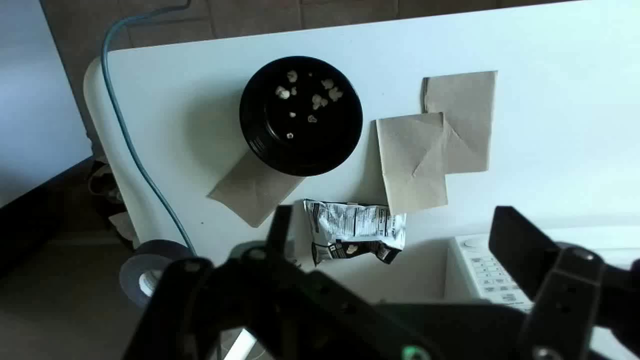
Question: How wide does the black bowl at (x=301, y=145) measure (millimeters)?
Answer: 174 millimeters

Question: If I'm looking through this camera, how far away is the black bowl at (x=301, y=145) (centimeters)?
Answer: 59.4 centimeters

